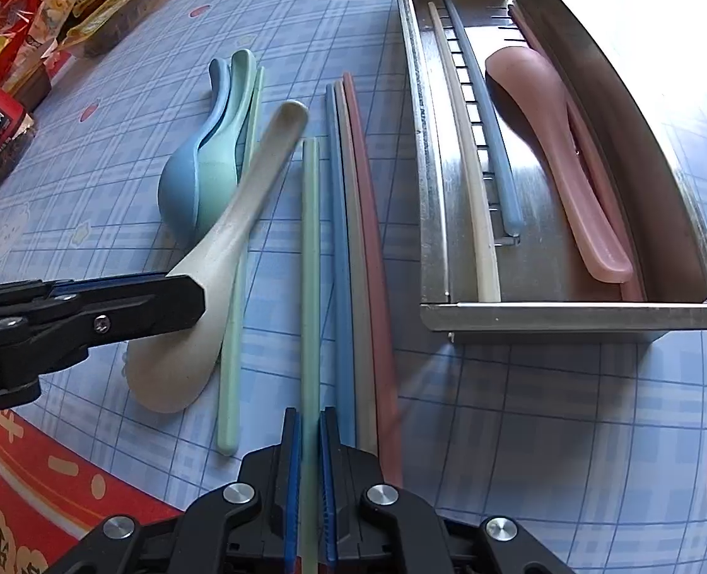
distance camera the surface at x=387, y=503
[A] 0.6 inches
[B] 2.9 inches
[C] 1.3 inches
B
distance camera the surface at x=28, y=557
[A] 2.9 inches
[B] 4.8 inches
B
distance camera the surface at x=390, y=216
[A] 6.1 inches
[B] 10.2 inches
A
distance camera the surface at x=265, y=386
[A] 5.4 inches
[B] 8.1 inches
A
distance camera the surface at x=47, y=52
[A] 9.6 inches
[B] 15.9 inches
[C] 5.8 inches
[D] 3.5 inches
B
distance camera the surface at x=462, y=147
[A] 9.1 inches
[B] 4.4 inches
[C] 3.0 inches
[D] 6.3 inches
D
